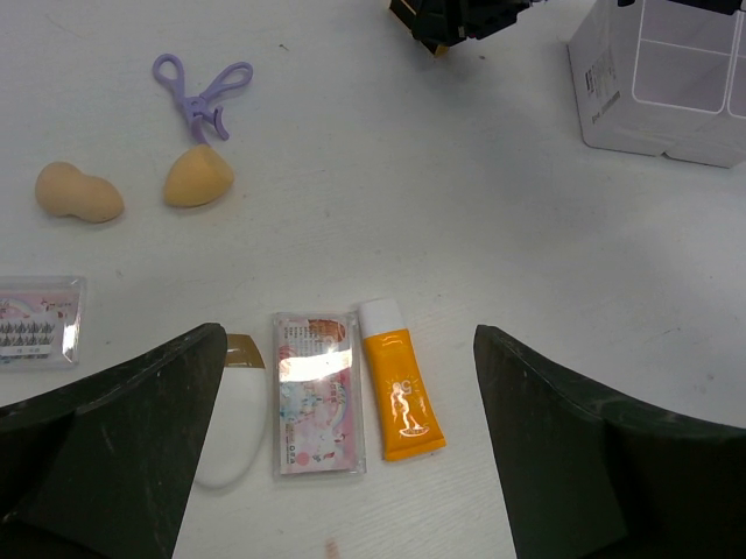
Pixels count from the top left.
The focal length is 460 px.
Which lies at a smaller distance from the gripper's fingertips, the beige egg sponge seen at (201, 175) or the pink packet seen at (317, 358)?
1. the pink packet 2. the beige egg sponge
1.

For a robot that picked up the beige egg sponge, which way would it carry it to reach the tube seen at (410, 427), left or right in the frame?
1. left 2. right
2.

Does the beige egg sponge need to move down or up in the image so that it reaches the tube?
1. up 2. down
2.

